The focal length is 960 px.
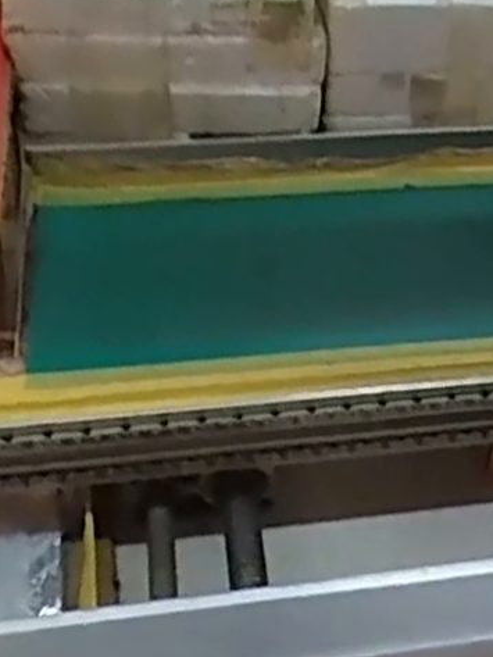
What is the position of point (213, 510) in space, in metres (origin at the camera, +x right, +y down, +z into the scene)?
(-0.019, 0.107, 0.566)

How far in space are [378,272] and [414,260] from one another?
2.2cm

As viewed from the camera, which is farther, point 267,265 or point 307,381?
point 267,265

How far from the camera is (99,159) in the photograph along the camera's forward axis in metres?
0.615

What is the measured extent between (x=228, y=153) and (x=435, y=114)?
216mm

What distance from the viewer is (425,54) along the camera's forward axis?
723 millimetres

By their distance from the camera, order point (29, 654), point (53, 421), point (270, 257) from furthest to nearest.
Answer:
1. point (270, 257)
2. point (53, 421)
3. point (29, 654)

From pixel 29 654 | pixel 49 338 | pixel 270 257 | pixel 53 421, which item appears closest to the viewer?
pixel 29 654

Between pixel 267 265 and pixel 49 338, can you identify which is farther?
pixel 49 338

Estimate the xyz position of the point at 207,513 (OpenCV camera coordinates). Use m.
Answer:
(-0.022, 0.108, 0.566)

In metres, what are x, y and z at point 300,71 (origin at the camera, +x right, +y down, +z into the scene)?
(0.041, -0.187, 0.721)

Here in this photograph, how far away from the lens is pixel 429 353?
0.506 m

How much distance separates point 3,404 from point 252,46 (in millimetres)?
344

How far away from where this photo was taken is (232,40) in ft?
2.307

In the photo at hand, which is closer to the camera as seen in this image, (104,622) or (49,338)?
(104,622)

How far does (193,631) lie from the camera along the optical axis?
40.1 cm

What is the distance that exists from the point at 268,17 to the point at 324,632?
0.456 meters

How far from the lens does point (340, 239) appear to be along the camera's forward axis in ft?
1.918

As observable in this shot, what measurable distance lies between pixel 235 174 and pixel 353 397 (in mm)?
196

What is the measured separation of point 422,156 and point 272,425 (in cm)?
23.2

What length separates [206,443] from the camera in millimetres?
506

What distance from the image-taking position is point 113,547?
0.553 metres

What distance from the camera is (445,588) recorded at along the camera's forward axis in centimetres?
41.0
